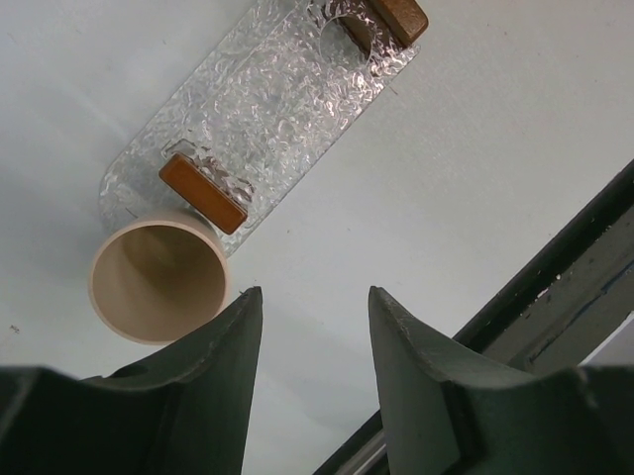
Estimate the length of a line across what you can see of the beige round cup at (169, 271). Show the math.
Real size ~ 7.9 cm
Edges: (99, 314), (219, 242)
Size in the image = sqrt((219 - 99)**2 + (314 - 242)**2) = 140 px
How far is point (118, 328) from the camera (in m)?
0.22
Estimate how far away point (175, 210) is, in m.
0.27
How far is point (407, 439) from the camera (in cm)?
8.8
